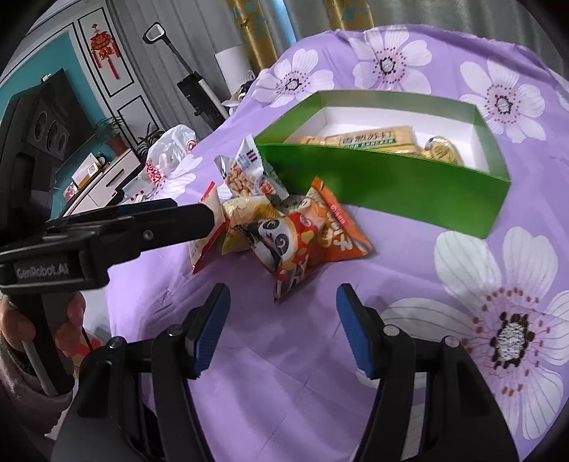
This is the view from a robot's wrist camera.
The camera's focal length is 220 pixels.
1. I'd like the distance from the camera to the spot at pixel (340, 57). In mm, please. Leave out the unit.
422
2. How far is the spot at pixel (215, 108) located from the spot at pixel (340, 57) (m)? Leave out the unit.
1.014
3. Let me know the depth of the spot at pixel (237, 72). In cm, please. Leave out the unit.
89.3
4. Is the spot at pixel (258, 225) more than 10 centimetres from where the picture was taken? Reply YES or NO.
YES
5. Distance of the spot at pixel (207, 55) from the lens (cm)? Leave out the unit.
101.9
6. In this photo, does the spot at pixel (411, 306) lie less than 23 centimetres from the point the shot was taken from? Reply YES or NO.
YES
